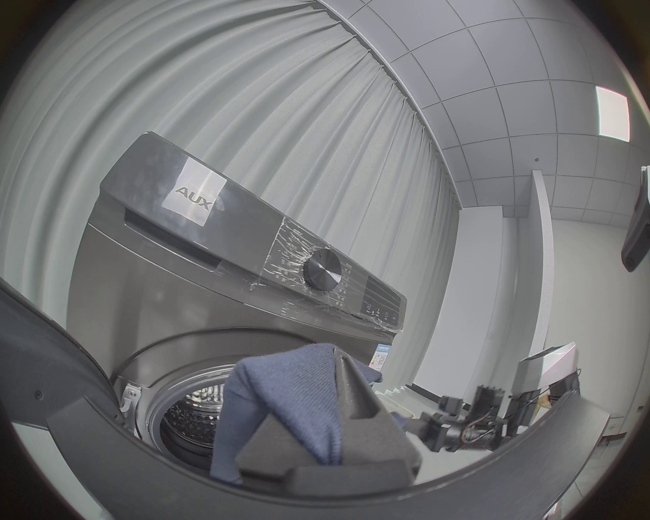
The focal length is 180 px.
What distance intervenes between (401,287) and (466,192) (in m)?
2.215

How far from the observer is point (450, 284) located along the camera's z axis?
2.133 metres

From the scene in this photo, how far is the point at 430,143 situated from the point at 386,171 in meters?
1.282

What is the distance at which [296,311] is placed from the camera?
0.782 ft

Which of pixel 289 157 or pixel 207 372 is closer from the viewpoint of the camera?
pixel 207 372

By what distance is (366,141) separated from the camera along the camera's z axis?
1056 millimetres

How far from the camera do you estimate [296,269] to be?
0.231m

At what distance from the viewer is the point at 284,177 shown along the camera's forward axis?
75.4 cm

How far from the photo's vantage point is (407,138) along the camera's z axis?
4.527 feet

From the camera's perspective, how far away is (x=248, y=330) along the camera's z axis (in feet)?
0.694

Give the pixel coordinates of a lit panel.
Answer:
(612, 111)

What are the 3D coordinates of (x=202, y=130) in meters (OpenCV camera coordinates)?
(-0.481, -0.509, 0.512)

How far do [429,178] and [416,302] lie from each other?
1.330 m

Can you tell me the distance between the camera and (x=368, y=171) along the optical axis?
1.071 metres

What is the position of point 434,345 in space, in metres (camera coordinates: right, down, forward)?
(1.452, 1.137, 1.928)

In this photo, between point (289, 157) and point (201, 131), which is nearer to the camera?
point (201, 131)

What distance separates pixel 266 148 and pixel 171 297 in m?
0.745
